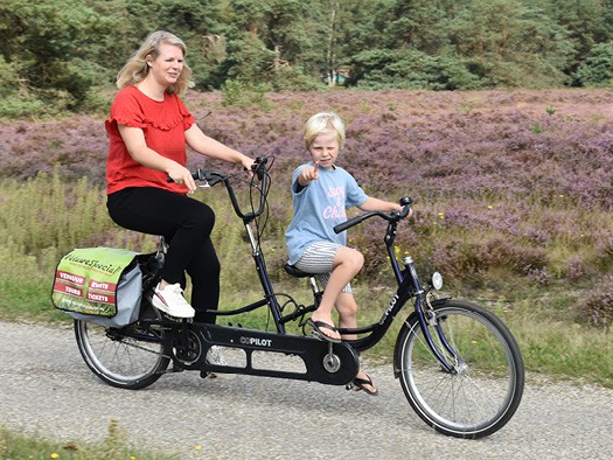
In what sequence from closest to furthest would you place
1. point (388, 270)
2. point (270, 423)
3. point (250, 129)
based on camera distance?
point (270, 423) < point (388, 270) < point (250, 129)

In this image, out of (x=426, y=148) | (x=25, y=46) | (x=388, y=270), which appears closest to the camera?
(x=388, y=270)

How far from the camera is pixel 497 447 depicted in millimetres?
4245

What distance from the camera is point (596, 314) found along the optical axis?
23.6ft

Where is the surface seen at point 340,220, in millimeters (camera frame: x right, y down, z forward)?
(191, -56, 4828)

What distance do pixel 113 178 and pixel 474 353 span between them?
229 centimetres

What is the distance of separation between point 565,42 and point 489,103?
37.4 metres

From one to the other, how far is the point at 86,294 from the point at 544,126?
55.6ft

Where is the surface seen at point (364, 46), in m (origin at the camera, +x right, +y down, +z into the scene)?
(4.46, -14.04, 65.44)

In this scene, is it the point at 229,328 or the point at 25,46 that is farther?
the point at 25,46

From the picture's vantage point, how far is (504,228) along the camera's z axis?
10200 mm

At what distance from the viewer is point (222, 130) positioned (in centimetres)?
2230

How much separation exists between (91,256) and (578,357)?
317 cm

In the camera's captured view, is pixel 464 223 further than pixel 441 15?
No

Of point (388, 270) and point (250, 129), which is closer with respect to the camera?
point (388, 270)

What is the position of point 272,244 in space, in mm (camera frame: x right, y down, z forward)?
(-429, 185, 10938)

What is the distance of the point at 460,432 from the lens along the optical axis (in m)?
4.42

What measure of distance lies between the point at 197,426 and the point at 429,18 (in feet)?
202

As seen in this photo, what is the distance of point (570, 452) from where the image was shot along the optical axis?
4123 millimetres

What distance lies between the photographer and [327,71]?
74.2 m

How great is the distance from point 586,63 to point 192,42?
3292cm

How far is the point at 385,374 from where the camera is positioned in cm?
555

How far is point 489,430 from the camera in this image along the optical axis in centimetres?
435
